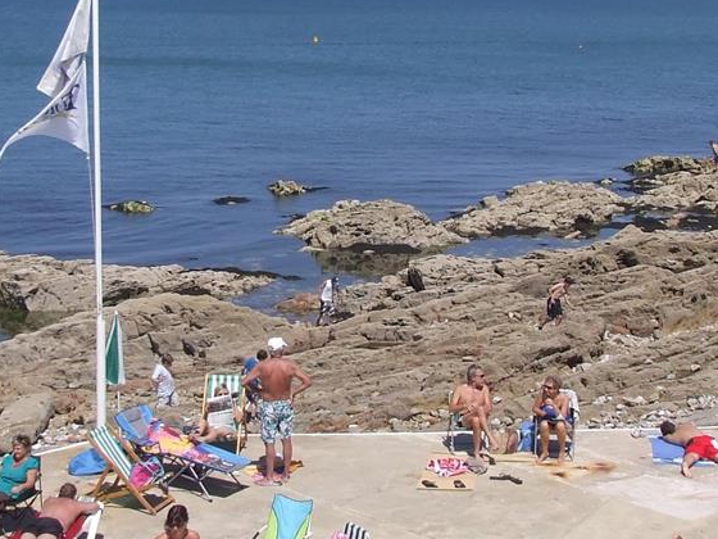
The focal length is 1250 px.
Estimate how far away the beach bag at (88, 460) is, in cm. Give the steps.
Edge pixels: (67, 464), (105, 464)
Physical size ~ 39.0 cm
Apparent size = 105 - 67 = 38 px
Distance = focal length * physical size / apparent size = 1250 * 39.0 / 38 = 1282.9 cm
